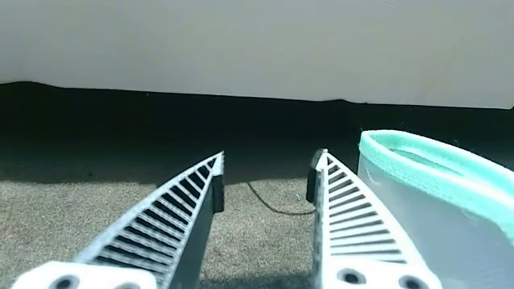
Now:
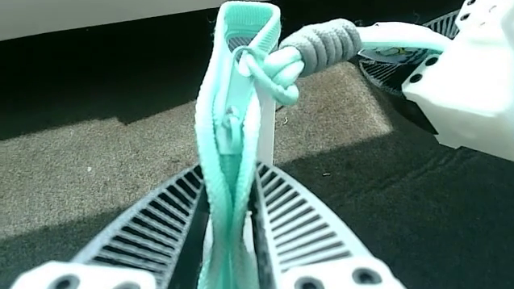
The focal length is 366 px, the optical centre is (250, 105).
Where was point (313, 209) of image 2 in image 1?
on the gripper
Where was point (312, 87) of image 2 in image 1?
hidden
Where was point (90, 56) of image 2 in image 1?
[144, 119]
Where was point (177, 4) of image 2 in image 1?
[231, 87]
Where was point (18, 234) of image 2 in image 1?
hidden
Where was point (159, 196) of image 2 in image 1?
on the gripper
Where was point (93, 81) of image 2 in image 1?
[141, 143]
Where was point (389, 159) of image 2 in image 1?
hidden
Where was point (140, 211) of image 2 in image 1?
on the gripper
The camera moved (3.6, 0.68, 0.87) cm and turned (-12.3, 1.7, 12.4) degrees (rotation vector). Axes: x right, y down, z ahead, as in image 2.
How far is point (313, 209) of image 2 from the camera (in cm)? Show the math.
Match in image 1: it moves with the camera, so can't triangulate
Estimated depth ≈ 9.8 cm
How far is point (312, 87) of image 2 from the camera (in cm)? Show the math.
Match in image 1: hidden, so can't triangulate
Estimated depth ≈ 39.1 cm
